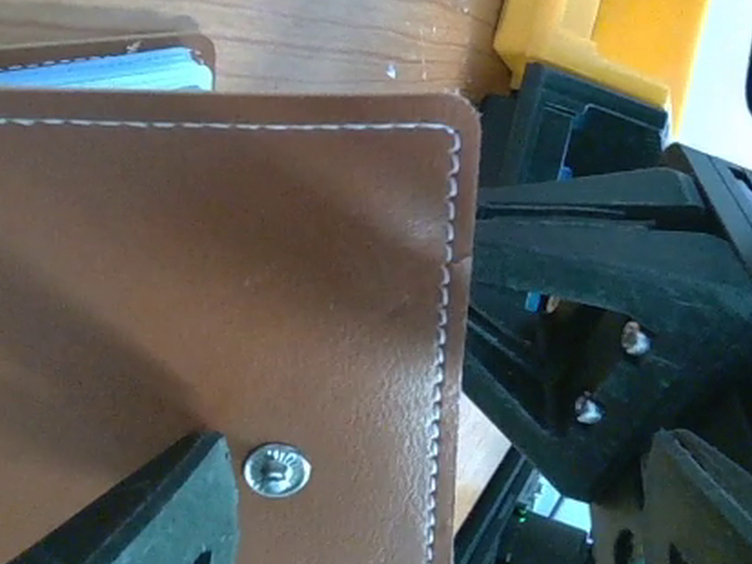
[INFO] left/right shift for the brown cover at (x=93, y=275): 4.3 cm to the left
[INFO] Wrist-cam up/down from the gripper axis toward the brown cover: up
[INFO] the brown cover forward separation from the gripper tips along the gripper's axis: 0.5 cm
